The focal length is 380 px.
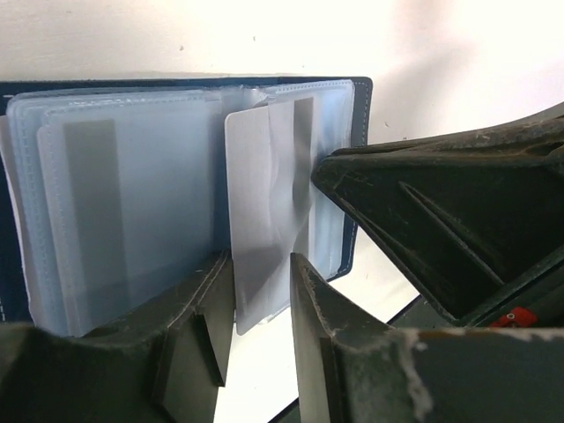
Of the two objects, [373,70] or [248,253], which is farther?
[373,70]

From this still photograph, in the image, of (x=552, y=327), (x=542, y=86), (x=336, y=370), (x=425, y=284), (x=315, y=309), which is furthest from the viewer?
(x=542, y=86)

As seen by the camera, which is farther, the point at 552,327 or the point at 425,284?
the point at 425,284

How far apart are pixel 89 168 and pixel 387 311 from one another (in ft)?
0.787

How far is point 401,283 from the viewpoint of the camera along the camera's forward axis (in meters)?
0.285

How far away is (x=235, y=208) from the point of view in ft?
0.443

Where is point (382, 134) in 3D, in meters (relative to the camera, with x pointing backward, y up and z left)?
(-0.203, 0.041, -0.053)

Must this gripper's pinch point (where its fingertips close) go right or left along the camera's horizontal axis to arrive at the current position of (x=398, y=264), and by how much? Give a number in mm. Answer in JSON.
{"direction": "right", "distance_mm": 53}

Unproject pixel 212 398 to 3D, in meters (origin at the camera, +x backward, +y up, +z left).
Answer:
(-0.102, -0.051, 0.019)

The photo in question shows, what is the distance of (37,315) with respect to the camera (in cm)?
10.8

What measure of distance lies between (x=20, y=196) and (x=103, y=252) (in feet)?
0.088

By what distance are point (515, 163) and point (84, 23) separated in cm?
12.8

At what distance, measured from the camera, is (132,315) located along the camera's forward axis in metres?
0.082

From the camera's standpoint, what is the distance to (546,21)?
300 mm

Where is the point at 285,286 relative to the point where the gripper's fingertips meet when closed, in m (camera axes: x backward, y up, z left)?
(-0.026, -0.016, -0.010)

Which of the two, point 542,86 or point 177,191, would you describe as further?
point 542,86

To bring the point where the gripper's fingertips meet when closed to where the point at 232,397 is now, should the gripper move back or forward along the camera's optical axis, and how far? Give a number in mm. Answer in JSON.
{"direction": "forward", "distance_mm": 43}

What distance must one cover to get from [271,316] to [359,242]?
0.073 metres

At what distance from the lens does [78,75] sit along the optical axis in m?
0.099

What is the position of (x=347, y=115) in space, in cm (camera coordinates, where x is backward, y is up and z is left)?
(-17.3, 4.3, -2.9)

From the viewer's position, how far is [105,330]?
0.072 meters

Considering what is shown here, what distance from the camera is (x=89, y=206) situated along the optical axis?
105mm

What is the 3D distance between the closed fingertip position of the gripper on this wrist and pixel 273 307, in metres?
0.034

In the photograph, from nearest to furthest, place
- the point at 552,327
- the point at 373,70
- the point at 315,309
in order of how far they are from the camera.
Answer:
1. the point at 315,309
2. the point at 552,327
3. the point at 373,70

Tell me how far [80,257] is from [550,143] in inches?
5.64

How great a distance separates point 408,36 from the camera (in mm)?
189

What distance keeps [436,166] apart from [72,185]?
0.376ft
